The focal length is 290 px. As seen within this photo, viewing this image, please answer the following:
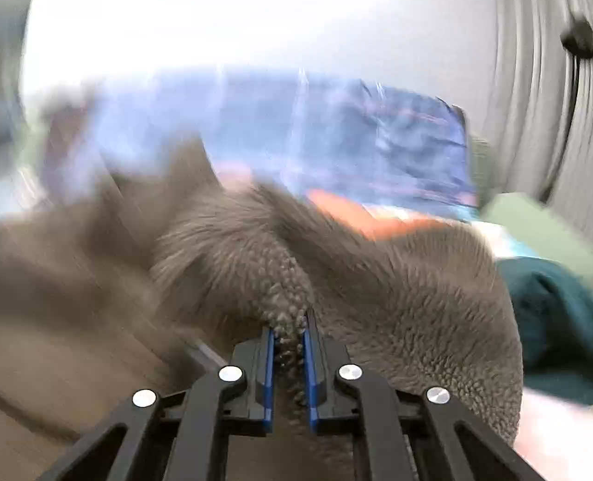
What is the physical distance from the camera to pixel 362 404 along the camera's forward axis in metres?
0.064

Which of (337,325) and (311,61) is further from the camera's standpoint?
(311,61)

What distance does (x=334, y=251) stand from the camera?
0.140 metres

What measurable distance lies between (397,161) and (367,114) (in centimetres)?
21.9

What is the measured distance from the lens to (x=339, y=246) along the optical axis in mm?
142

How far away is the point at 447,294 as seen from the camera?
0.126m

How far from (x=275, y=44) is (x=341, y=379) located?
1285 millimetres

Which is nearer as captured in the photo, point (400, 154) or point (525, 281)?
point (525, 281)

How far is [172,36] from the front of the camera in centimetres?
96.5

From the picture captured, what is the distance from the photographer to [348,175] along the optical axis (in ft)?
3.250

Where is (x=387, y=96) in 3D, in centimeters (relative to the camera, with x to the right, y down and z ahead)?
(37.4, -59.4, 103.3)

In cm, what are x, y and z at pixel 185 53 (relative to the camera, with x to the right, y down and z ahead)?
(-48.4, -83.2, 100.6)

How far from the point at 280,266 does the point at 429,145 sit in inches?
44.18

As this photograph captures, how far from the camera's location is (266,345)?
9.5 centimetres

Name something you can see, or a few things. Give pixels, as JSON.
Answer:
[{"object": "dark green cloth", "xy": [557, 314]}]

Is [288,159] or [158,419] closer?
[158,419]

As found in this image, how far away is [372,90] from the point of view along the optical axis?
1.031 metres

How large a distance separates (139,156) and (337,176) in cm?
73.7
